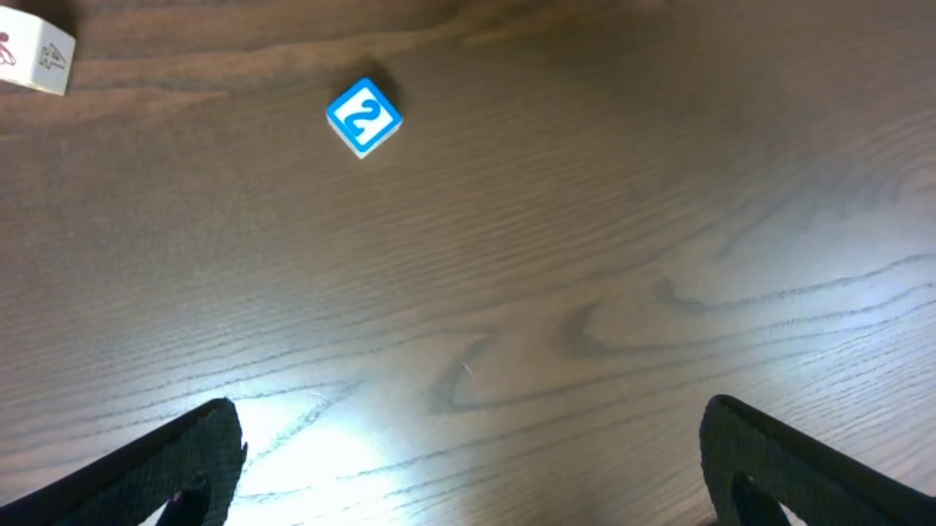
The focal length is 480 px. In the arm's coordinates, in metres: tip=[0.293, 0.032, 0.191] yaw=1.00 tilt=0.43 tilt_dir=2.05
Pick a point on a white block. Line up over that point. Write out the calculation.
White block: at (37, 46)
Going straight down, the gripper lands at: (392, 298)
Gap right in the picture ≈ -0.166 m
Gap up in the picture ≈ 0.127 m
Picture right, in the arm's axes = (cos(yaw), sin(yaw)) = (cos(1.00), sin(1.00)) = (0.540, 0.841)
Picture up, in the arm's axes = (-sin(yaw), cos(yaw)) = (-0.841, 0.540)
Move = gap right × picture right + gap up × picture up = -0.166 × (0.540, 0.841) + 0.127 × (-0.841, 0.540) = (-0.196, -0.071) m
Target = tip + move = (0.293, 0.032) + (-0.196, -0.071) = (0.097, -0.039) m
Length of the move = √((-0.196)² + (-0.071)²) = 0.208 m
Already lined up (within 0.02 m)? 0.208 ≥ 0.02, so no
